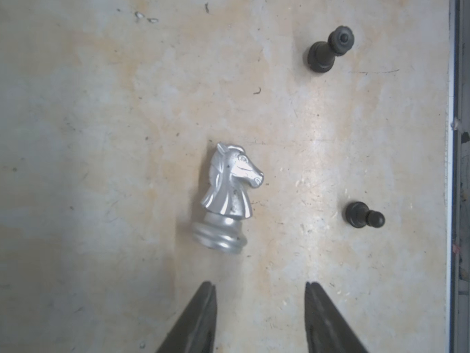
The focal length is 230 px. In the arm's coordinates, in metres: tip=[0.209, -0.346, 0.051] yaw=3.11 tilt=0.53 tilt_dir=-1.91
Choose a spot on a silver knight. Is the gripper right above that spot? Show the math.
Silver knight: pixel (227, 198)
Going straight down, the gripper lands at: (241, 251)
Offset right in the picture: about -0.009 m
Offset up in the picture: about 0.031 m
Picture right, in the arm's axes = (cos(yaw), sin(yaw)) = (cos(3.11), sin(3.11)) = (-1.000, 0.032)
Picture up, in the arm's axes = (-sin(yaw), cos(yaw)) = (-0.032, -1.000)
Move = offset right * picture right + offset up * picture up = -0.009 * (-1.000, 0.032) + 0.031 * (-0.032, -1.000) = (0.008, -0.031) m
Target = tip + move = (0.209, -0.346) + (0.008, -0.031) = (0.217, -0.377) m
Length of the move = sqrt(0.008^2 + (-0.031)^2) = 0.032 m
Lined up (within 0.02 m)? 0.032 >= 0.02, so no
